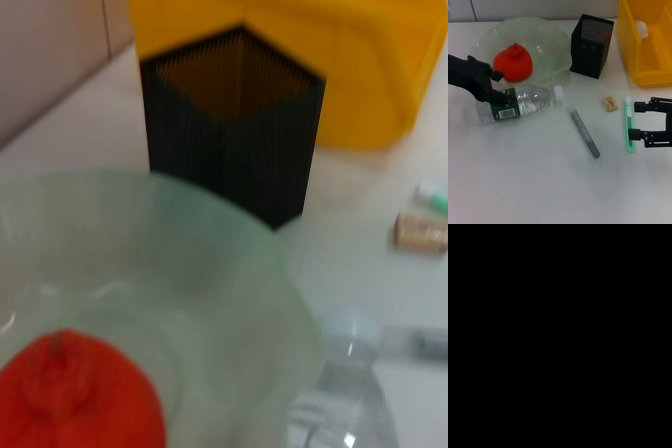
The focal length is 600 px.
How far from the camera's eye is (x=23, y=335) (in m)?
0.328

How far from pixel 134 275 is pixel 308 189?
13.8cm

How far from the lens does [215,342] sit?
0.322m

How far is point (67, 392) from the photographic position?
9.18 inches

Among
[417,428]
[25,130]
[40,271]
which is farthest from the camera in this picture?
[25,130]

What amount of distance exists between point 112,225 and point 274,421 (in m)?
0.145

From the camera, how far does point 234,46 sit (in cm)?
35.7

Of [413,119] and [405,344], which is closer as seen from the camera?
[405,344]

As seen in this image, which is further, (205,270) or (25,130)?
(25,130)

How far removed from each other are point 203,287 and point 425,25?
0.286 meters

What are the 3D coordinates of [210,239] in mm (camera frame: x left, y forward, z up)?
(7, 326, -8)

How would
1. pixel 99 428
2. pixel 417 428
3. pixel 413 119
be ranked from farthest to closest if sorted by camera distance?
pixel 413 119, pixel 417 428, pixel 99 428

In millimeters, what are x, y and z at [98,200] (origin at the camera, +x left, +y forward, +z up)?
(69, 339, 13)

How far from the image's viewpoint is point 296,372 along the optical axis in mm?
269

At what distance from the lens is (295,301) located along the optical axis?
28.5 cm

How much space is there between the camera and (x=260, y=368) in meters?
0.290

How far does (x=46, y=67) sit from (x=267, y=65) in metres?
0.183

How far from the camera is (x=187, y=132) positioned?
1.032 ft

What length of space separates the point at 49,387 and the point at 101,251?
122mm

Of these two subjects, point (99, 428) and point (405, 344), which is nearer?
point (99, 428)

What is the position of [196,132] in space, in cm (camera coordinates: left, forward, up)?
(1.4, 30.6, 4.6)

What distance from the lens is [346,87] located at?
1.302 ft

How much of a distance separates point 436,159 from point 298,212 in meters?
0.125
